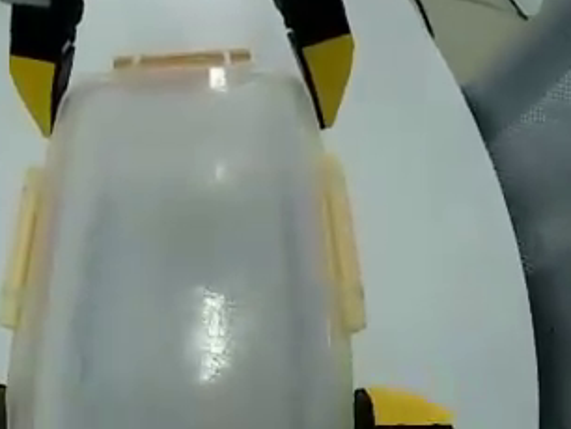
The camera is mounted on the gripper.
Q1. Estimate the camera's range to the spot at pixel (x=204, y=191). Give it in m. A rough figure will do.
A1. Roughly 0.17 m from the viewpoint.

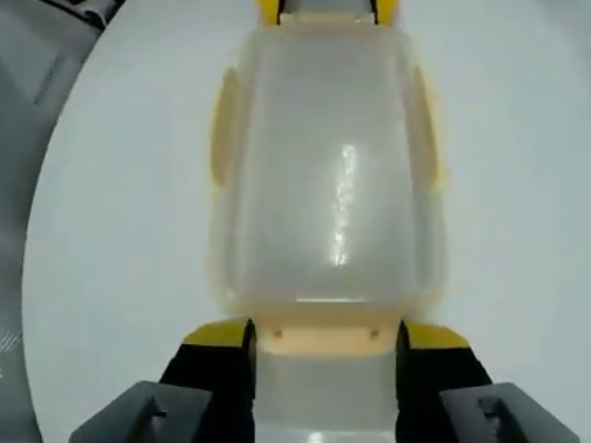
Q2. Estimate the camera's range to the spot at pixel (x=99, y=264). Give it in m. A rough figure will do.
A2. Roughly 0.15 m from the viewpoint.

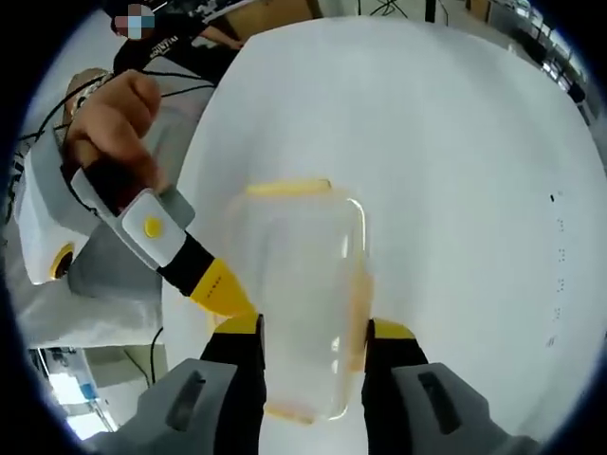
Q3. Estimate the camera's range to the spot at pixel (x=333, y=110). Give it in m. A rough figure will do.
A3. Roughly 0.23 m from the viewpoint.

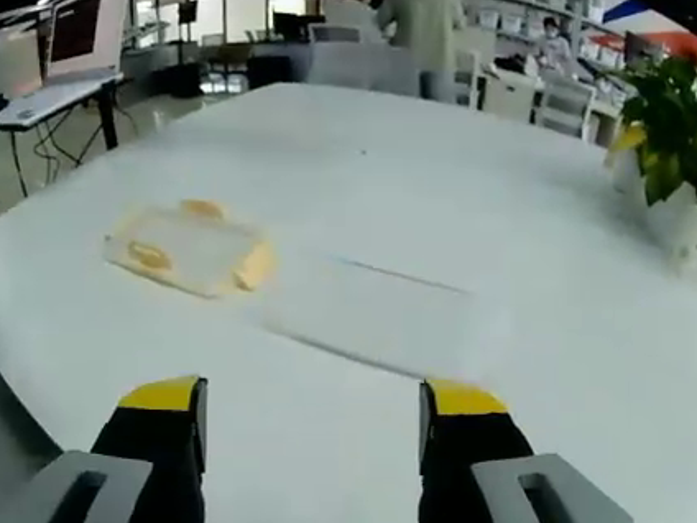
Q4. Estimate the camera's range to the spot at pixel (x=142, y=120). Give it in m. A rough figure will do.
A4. Roughly 3.06 m from the viewpoint.

